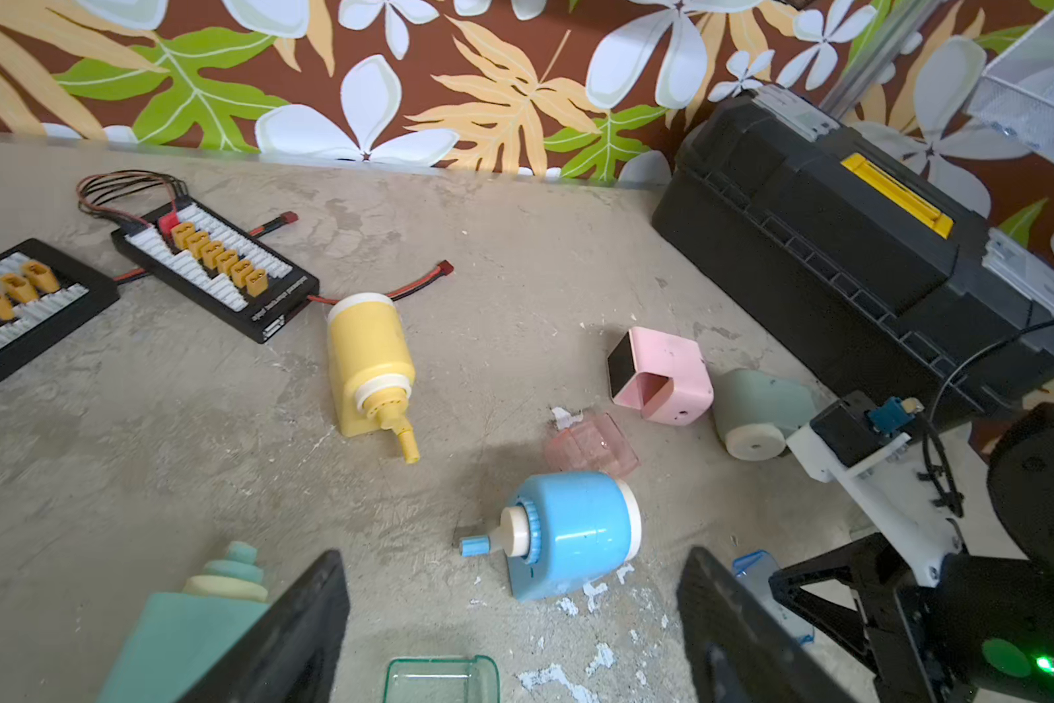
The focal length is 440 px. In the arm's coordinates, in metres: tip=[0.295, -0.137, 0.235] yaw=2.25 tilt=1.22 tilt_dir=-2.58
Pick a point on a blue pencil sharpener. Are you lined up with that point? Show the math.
Blue pencil sharpener: pixel (566, 534)
Going straight down, the gripper lands at: (398, 685)
Offset right in the picture ≈ 0.073 m
Offset up in the picture ≈ 0.058 m
Picture right, in the arm's axes = (cos(yaw), sin(yaw)) = (cos(2.25), sin(2.25)) = (-0.628, 0.778)
Picture up, in the arm's axes = (-sin(yaw), cos(yaw)) = (-0.778, -0.628)
Move = offset right × picture right + offset up × picture up = 0.073 × (-0.628, 0.778) + 0.058 × (-0.778, -0.628) = (-0.091, 0.020) m
Target = tip + move = (0.295, -0.137) + (-0.091, 0.020) = (0.204, -0.117) m
Length of the move = √((-0.091)² + 0.020²) = 0.093 m
Lined up (within 0.02 m)? 0.093 ≥ 0.02, so no
